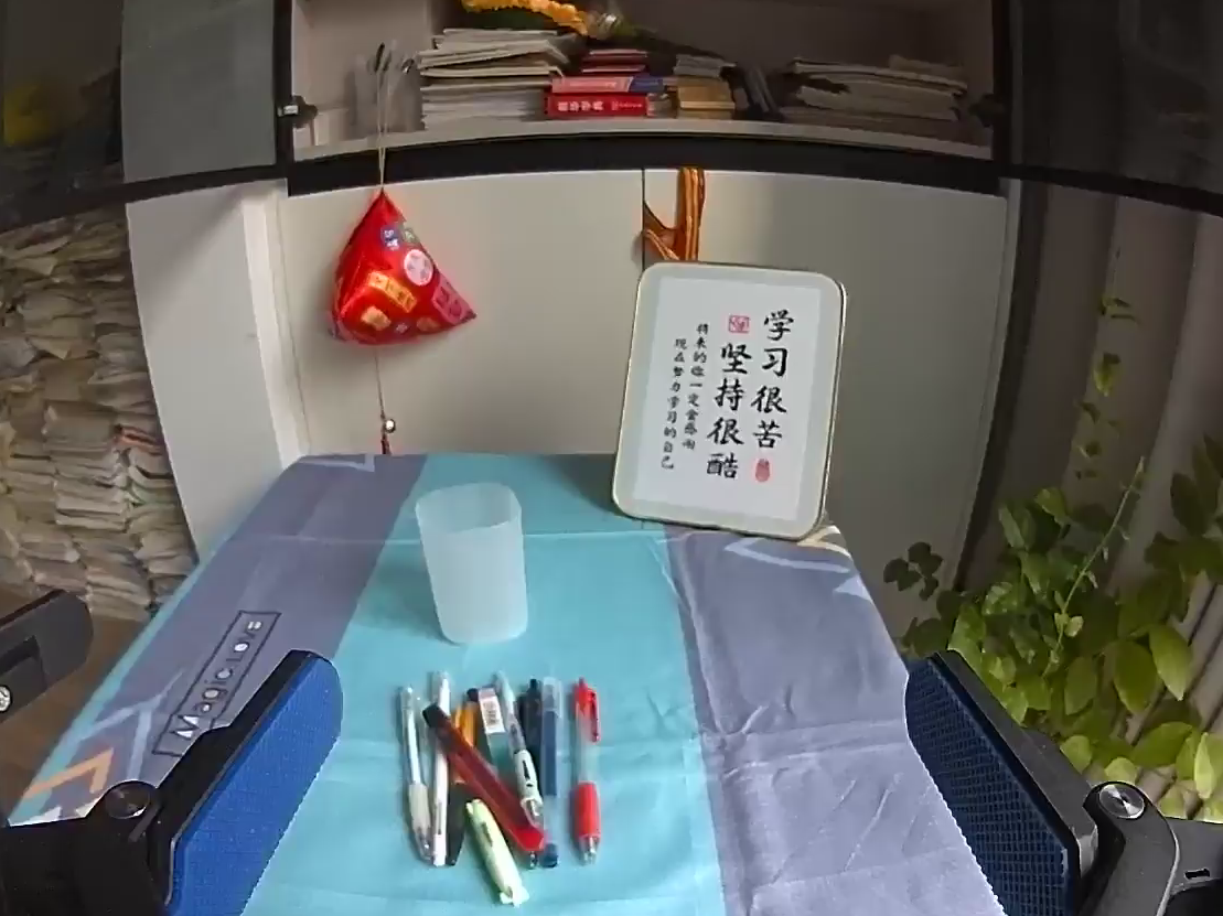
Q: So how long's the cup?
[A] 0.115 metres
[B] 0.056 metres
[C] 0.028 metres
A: [A]
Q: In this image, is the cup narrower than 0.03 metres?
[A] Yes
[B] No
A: [B]
